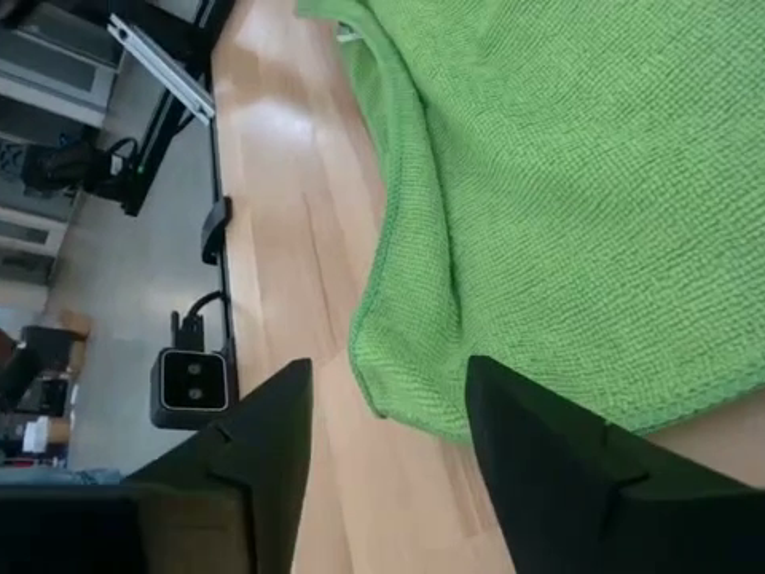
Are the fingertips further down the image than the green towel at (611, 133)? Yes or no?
Yes.

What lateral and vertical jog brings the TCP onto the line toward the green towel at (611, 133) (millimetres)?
Right by 75 millimeters and up by 46 millimeters.

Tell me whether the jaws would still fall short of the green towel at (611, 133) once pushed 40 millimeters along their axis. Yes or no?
Yes.

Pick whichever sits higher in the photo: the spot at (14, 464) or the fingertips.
The fingertips.

